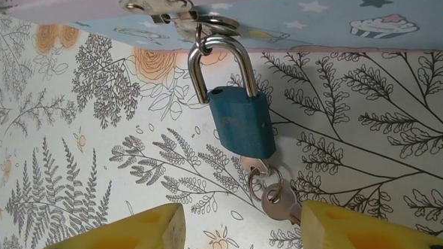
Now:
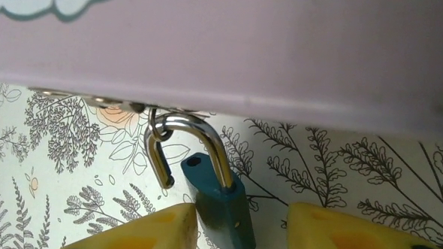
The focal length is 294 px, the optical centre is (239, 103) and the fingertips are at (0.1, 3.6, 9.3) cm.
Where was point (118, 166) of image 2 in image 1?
[156, 115]
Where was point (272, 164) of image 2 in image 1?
[288, 95]
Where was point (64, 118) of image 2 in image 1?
[108, 82]
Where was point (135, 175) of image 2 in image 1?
[172, 121]
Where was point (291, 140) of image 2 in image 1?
[304, 74]
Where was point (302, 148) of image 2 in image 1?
[313, 79]
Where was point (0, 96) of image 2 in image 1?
[49, 71]
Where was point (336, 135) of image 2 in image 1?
[340, 64]
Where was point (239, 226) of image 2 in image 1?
[265, 127]
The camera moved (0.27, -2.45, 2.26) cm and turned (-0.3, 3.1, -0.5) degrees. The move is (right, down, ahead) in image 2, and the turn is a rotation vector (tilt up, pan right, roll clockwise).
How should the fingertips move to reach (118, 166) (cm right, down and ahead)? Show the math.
In image 1: (156, 115)
Lens distortion: small
Without the rotation = (156, 115) rotated by (0.3, -3.1, 0.5) degrees = (138, 113)
Parallax in y = 113 − 166 = -53 px
Pixels from centre = 113 − 103 = 10 px
Depth = (focal length × move down − pixels from centre × move ahead) / parallax = (294 × (-2.45) − 10 × 2.26) / (-53) = (-720.3 − 22.6) / (-53) = -742.9 / (-53) = 14.0 cm
Right of the camera = (x − centre x) × depth / focal length = (118 − 239) × 14.0 / 294 = -5.8 cm
Down from the camera = (y − centre y) × depth / focal length = (166 − 103) × 14.0 / 294 = 3.0 cm
From the fingertips = (right, down, depth) − fingertips = (-5.8, 3.0, 14.0) − (0.1, 3.6, 9.3) = (-5.9, -0.6, 4.7) cm
Between the fingers? no
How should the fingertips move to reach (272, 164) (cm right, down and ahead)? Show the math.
In image 1: (288, 95)
Lens distortion: small
Without the rotation = (288, 95) rotated by (0.3, -3.1, 0.5) degrees = (272, 94)
Parallax in y = 94 − 164 = -70 px
Pixels from centre = 94 − 103 = -9 px
Depth = (focal length × move down − pixels from centre × move ahead) / parallax = (294 × (-2.45) − (-9) × 2.26) / (-70) = (-720.3 − (-20.34)) / (-70) = -699.96 / (-70) = 10.0 cm
Right of the camera = (x − centre x) × depth / focal length = (272 − 239) × 10.0 / 294 = 1.1 cm
Down from the camera = (y − centre y) × depth / focal length = (164 − 103) × 10.0 / 294 = 2.1 cm
From the fingertips = (right, down, depth) − fingertips = (1.1, 2.1, 10.0) − (0.1, 3.6, 9.3) = (1.0, -1.5, 0.7) cm
Between the fingers? maybe
